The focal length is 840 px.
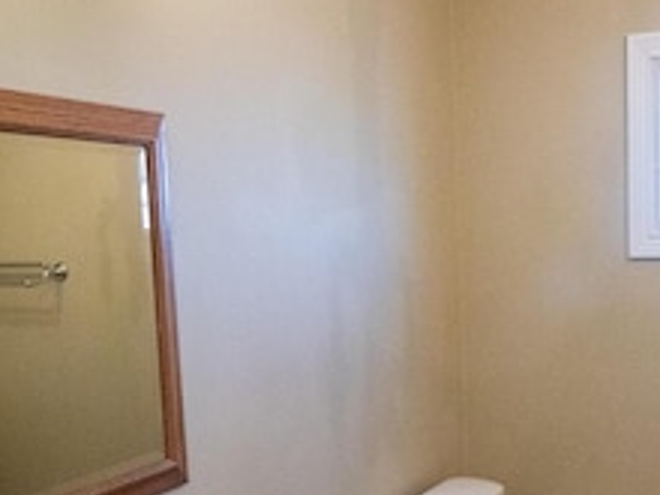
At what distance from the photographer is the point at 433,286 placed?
2.64m

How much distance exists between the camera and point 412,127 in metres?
2.54

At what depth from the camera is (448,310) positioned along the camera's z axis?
8.93 feet

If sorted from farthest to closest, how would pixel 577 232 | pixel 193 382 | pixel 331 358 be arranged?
pixel 577 232
pixel 331 358
pixel 193 382

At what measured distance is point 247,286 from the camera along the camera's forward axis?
189 centimetres

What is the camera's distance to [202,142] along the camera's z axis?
179 cm

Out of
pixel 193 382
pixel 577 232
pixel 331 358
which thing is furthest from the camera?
pixel 577 232

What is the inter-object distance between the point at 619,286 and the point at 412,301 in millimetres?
638

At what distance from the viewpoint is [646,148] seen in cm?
244

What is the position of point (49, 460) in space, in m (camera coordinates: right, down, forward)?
(-0.44, 0.36, 1.49)

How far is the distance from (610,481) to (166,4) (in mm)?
1822

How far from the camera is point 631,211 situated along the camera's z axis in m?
2.45

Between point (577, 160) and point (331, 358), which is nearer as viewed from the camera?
point (331, 358)

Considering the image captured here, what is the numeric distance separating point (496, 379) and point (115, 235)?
1475mm

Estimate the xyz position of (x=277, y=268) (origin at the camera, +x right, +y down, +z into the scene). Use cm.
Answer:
(-10, 5, 198)

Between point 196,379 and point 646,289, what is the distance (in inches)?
55.1

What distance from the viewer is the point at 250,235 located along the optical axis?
6.24 feet

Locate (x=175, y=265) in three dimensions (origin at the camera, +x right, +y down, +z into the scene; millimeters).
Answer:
(-275, 41, 1702)

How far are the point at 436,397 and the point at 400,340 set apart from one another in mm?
298

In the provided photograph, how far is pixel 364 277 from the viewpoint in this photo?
7.51ft

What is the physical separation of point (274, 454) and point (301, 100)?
823 mm

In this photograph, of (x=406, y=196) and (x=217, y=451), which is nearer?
(x=217, y=451)

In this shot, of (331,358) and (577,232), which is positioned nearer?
(331,358)
